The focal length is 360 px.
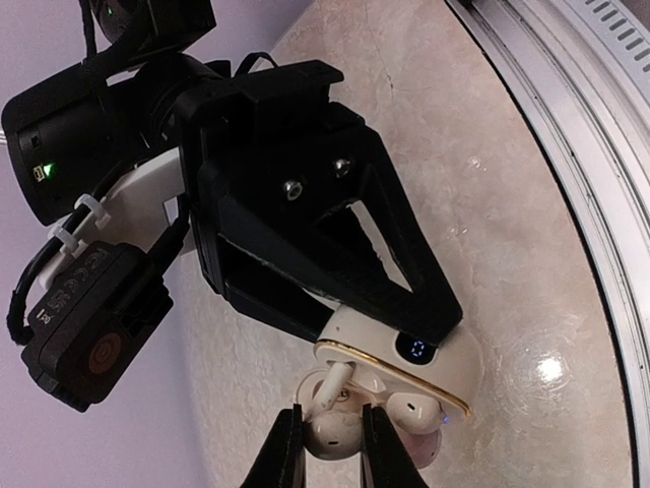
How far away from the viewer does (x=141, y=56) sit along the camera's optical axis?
0.147 meters

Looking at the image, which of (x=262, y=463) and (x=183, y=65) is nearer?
(x=262, y=463)

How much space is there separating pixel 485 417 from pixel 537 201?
167mm

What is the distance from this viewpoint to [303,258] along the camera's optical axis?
100 millimetres

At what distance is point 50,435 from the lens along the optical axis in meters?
0.460

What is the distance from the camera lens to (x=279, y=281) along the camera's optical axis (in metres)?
0.134

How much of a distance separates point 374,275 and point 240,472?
56.8 centimetres

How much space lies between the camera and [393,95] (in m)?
0.339

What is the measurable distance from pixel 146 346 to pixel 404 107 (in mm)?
668

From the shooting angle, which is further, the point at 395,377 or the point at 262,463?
the point at 395,377

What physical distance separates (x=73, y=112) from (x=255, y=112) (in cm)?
10.6

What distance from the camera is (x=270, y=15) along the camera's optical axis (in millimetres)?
547

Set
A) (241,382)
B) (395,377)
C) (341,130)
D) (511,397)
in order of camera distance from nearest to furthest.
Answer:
(395,377) → (341,130) → (511,397) → (241,382)

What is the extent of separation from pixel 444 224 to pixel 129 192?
242 mm

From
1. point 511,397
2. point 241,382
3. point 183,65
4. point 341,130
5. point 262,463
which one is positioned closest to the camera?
point 262,463

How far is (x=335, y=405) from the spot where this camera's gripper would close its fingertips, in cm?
0.7

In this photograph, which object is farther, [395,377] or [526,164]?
[526,164]

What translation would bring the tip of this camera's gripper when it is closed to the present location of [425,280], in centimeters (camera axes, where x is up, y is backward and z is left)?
(4.0, -1.2, -2.9)

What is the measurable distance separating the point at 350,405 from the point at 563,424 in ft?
0.645

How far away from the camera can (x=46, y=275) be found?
8.8cm

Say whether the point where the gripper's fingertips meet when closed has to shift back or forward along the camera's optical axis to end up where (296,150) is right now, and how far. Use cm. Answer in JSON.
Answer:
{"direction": "forward", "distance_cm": 1.9}

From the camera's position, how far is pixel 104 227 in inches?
4.12

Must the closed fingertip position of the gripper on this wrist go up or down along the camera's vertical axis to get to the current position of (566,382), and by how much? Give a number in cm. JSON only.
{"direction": "down", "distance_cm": 4.4}

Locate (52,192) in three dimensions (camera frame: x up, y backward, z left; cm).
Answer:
(2.5, -13.7, 13.2)

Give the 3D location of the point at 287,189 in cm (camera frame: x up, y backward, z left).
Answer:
(1.6, -10.7, 1.1)

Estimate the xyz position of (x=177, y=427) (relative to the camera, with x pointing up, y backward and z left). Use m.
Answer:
(-0.379, -0.636, 0.309)

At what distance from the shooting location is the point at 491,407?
235 millimetres
